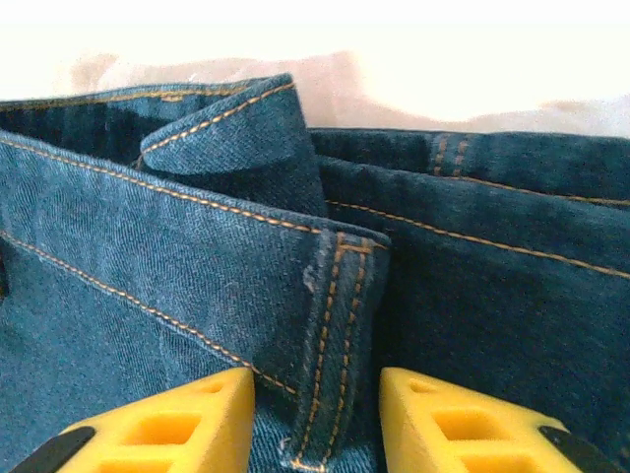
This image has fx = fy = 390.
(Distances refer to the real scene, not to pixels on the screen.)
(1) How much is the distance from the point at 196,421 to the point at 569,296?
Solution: The estimated distance from the point at 569,296 to the point at 196,421 is 2.9 inches.
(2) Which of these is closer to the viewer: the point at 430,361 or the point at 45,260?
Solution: Comparing the point at 430,361 and the point at 45,260, the smaller distance from the camera belongs to the point at 430,361.
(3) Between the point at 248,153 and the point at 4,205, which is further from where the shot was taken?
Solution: For the point at 4,205 versus the point at 248,153, the deeper object is the point at 4,205.
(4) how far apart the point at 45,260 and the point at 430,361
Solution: The distance of the point at 45,260 from the point at 430,361 is about 5.0 inches.
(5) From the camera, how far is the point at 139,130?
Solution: The range from the camera to the point at 139,130 is 5.2 inches.
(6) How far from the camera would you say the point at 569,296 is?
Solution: The point at 569,296 sits 2.9 inches from the camera.
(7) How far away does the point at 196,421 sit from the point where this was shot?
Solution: The distance between the lens and the point at 196,421 is 2.7 inches.
